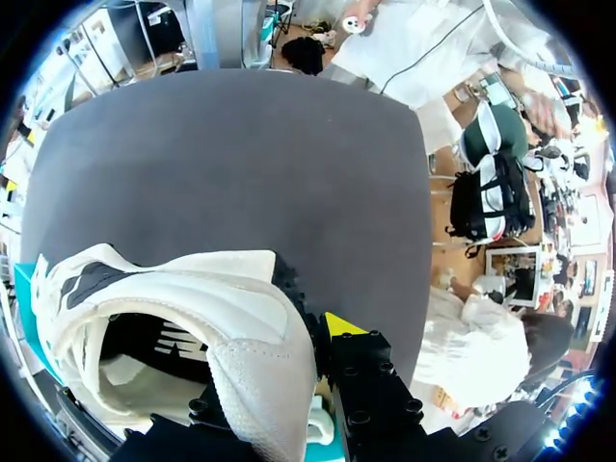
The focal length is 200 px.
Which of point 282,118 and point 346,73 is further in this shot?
point 346,73

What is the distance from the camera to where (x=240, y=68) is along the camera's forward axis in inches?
16.39

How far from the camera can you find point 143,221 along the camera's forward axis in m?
0.329

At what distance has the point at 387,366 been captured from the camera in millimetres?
68

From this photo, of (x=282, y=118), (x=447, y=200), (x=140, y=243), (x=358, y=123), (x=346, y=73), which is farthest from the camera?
(x=447, y=200)

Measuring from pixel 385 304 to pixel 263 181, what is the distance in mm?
376

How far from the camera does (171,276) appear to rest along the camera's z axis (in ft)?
0.252

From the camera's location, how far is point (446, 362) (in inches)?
19.48

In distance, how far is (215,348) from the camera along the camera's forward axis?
5.9cm

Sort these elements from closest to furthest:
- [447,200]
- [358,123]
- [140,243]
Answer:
[140,243] → [358,123] → [447,200]

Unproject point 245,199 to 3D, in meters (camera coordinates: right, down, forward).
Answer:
(-0.122, -0.061, 0.383)

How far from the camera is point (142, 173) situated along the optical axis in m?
0.336

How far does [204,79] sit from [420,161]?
0.650 metres

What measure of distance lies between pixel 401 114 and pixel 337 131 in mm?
256

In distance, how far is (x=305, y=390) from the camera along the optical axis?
6.2 centimetres

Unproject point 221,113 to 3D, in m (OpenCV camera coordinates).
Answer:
(-0.203, -0.280, 0.391)

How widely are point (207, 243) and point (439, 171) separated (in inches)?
71.28

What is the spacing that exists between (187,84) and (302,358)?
64.5cm

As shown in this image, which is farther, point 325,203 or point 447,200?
point 447,200

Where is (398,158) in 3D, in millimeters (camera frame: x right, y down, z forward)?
(238, -192, 475)

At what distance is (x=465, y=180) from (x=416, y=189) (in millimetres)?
778

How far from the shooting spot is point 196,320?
2.50 inches

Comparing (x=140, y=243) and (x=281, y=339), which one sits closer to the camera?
(x=281, y=339)
